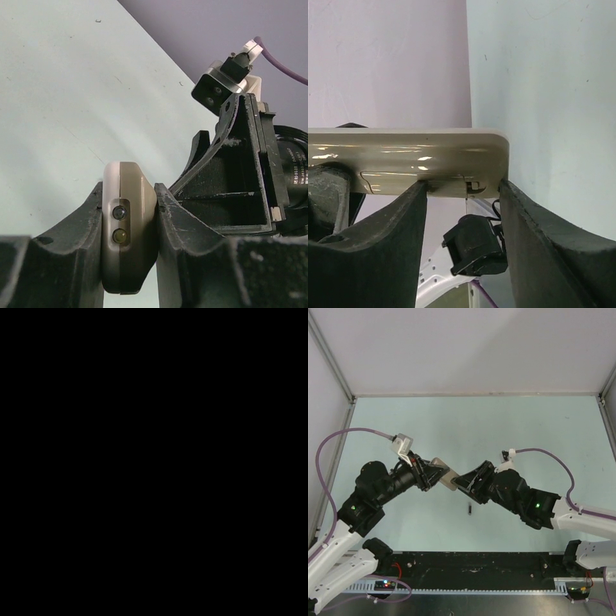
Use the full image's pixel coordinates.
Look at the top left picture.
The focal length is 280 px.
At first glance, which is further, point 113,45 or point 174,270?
point 113,45

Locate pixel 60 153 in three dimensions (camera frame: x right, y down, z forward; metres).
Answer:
(-0.157, -0.002, 0.455)

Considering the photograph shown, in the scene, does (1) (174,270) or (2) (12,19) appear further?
(2) (12,19)

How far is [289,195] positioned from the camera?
219mm

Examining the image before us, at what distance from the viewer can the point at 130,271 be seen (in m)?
0.097

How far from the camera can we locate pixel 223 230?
185 mm

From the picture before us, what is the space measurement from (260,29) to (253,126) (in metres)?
0.607

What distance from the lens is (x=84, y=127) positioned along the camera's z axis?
0.510m

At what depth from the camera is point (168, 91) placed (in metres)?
0.716

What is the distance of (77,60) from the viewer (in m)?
0.597

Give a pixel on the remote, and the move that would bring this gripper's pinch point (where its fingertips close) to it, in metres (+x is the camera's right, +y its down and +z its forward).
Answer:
[127,232], offset (0.001, 0.009, -0.048)

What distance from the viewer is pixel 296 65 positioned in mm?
692

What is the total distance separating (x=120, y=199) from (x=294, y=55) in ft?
2.386

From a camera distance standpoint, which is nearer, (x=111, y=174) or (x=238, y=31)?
(x=111, y=174)

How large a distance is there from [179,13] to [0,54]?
516 mm

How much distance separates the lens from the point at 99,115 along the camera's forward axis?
547mm

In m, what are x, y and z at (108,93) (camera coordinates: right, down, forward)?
(-0.099, -0.130, 0.593)

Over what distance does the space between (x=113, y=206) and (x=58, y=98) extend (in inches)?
18.23
